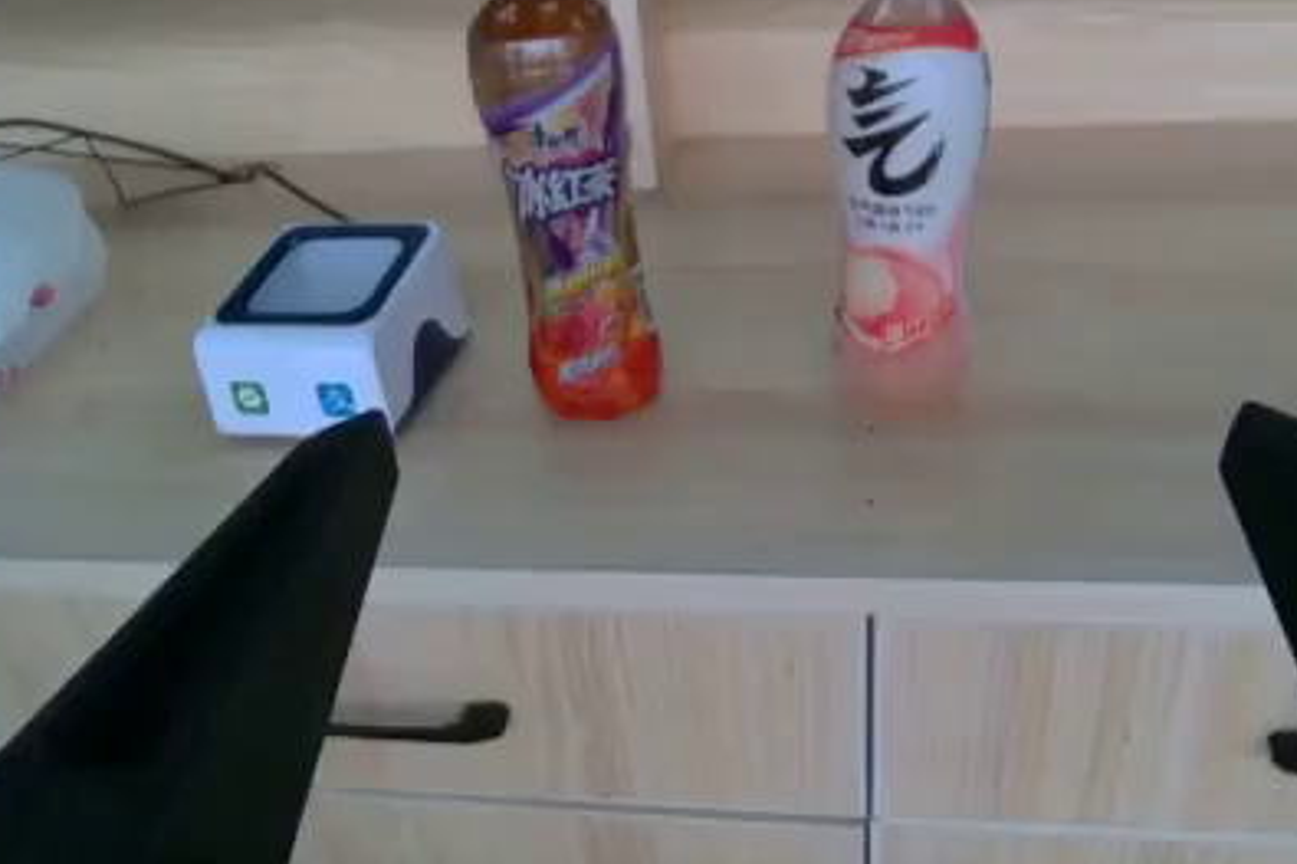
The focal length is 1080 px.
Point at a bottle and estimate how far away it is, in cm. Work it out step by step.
Pixel: (540, 41)
Edge pixels: (503, 173), (624, 156)
Span in the image = √((624 - 503)² + (173 - 156)²) = 122 px
True span ≈ 5.0 cm
Depth = focal length × true span / span in the image = 1080 × 5.0 / 122 = 44.3 cm
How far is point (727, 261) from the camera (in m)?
0.649
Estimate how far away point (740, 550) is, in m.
0.444
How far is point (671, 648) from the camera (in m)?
0.440
